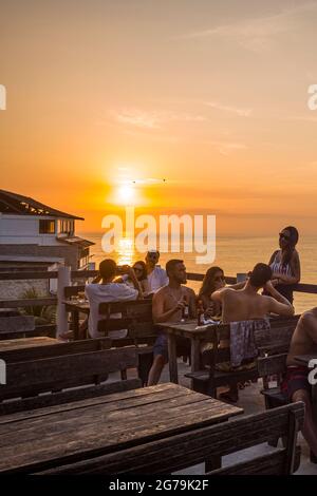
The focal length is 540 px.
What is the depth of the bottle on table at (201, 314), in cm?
701.2
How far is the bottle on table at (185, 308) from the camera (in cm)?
727.3
